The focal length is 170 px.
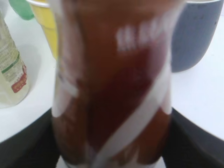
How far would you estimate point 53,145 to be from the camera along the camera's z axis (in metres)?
0.093

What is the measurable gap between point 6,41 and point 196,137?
140 millimetres

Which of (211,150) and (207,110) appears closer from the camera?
(211,150)

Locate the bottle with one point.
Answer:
(112,69)

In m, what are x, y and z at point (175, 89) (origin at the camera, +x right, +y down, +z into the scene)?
(0.066, 0.012, 0.183)

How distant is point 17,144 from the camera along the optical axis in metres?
0.070

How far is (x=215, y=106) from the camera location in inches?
6.68

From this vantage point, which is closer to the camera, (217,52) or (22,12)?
(217,52)

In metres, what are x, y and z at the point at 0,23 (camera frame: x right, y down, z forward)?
(-0.080, -0.038, 0.123)

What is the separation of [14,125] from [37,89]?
4.1 cm

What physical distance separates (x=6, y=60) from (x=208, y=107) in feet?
0.605

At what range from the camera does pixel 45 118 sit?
0.093 m

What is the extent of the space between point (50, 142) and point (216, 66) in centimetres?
20.3

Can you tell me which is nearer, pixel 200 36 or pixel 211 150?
pixel 211 150

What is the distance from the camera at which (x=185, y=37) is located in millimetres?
159

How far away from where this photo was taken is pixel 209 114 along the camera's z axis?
16.3 cm

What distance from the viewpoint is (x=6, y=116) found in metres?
0.156

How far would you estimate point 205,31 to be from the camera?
16.3cm
